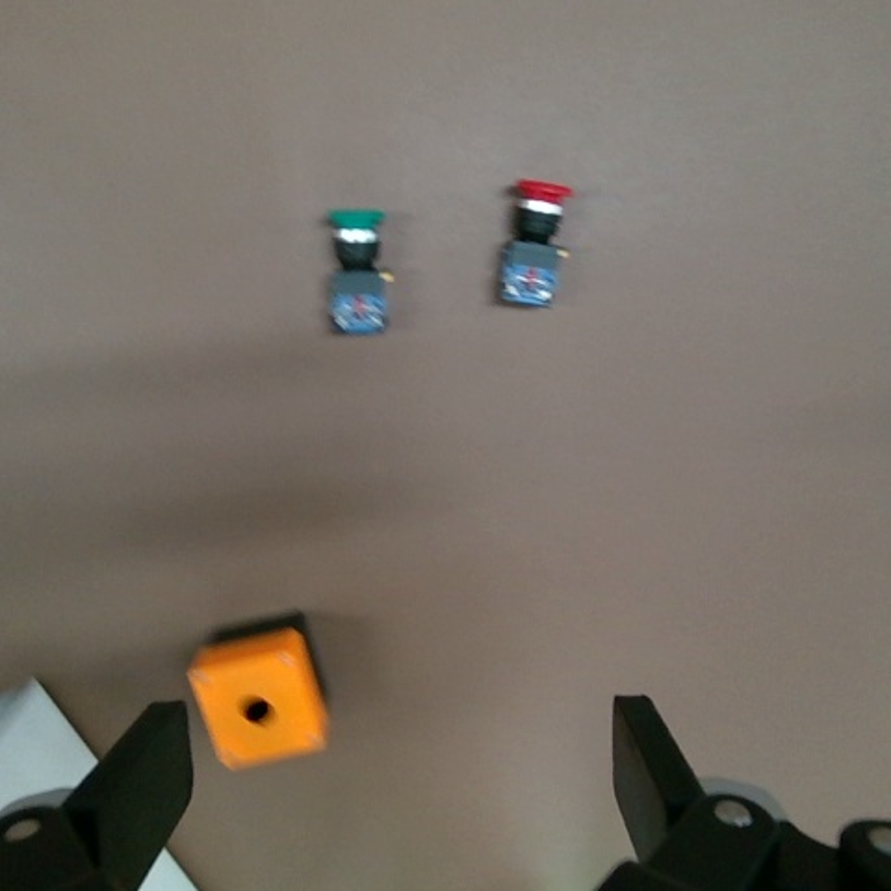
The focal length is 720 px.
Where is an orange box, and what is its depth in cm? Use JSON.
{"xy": [253, 678], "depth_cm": 49.9}
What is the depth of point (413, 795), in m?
0.606
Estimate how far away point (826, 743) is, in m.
0.618
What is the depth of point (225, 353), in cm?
49.8
